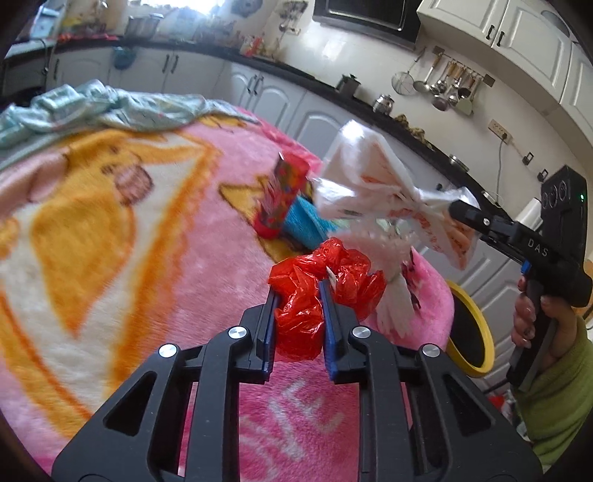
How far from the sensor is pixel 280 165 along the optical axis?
0.667 ft

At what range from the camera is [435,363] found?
5.6 centimetres

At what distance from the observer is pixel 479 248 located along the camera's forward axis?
678 millimetres

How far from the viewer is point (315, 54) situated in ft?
4.610

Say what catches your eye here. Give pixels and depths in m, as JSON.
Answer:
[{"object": "pink blanket", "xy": [166, 259], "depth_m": 0.171}, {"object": "crumpled red plastic bag", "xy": [315, 293], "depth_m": 0.111}, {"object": "red printed wrapper", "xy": [282, 192], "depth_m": 0.213}]

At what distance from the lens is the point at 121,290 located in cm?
13.0

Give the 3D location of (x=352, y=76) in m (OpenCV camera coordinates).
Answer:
(0.373, -1.058, 1.216)

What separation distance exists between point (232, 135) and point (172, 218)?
0.294 meters

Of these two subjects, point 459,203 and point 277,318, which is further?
point 459,203

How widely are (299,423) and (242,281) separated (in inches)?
4.97

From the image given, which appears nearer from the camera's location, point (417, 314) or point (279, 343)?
point (279, 343)

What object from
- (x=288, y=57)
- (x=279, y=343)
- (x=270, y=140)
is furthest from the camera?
(x=288, y=57)

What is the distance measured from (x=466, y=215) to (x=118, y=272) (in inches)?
11.71

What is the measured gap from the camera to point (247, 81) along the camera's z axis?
119.2cm

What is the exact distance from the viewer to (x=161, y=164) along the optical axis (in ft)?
0.851

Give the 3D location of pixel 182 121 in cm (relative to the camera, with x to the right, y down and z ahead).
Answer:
(-22.5, -22.6, 37.1)

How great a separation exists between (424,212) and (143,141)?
0.389 m

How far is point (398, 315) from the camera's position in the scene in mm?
191
